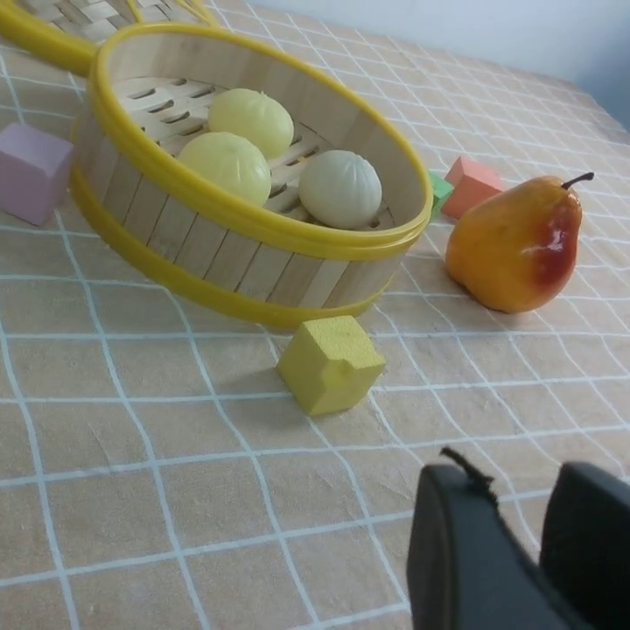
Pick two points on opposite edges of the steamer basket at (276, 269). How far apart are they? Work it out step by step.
Physical size ≈ 19.7 cm
Edges: (86, 98), (400, 261)
Size in the image = √((400 - 86)² + (261 - 98)²) = 354 px
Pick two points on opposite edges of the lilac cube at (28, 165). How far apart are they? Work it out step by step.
Physical size ≈ 4.7 cm
Edges: (10, 213), (42, 131)
Size in the image = √((42 - 10)² + (213 - 131)²) = 88 px
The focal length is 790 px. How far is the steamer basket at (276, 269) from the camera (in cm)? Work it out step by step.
Depth = focal length × physical size / size in the image = 790 × 19.7 / 354 = 44.0 cm
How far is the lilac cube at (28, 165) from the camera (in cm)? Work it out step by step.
Depth = focal length × physical size / size in the image = 790 × 4.7 / 88 = 42.2 cm
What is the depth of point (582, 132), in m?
0.923
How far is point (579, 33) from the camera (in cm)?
100.9
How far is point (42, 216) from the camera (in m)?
0.422
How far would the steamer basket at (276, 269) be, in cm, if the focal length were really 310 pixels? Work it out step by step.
Depth = focal length × physical size / size in the image = 310 × 19.7 / 354 = 17.3 cm
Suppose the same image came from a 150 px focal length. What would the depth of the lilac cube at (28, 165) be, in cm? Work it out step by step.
Depth = focal length × physical size / size in the image = 150 × 4.7 / 88 = 8.0 cm
